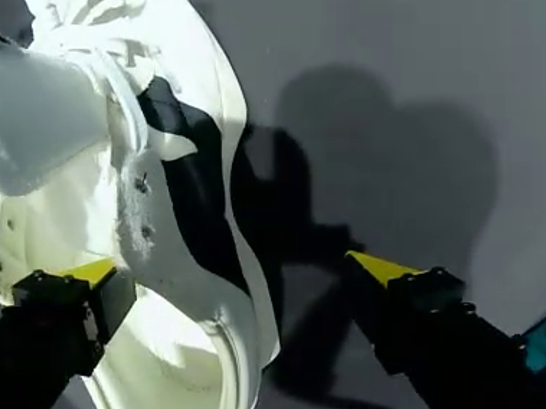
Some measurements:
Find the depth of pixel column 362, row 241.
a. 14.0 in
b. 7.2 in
b
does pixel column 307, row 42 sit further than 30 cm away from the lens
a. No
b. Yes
a
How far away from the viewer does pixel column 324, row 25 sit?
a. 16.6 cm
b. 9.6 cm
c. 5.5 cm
a
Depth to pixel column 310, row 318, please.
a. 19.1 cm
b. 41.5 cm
a
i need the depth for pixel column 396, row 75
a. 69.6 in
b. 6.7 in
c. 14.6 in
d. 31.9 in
b
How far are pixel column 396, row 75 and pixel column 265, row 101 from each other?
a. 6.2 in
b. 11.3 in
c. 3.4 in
c
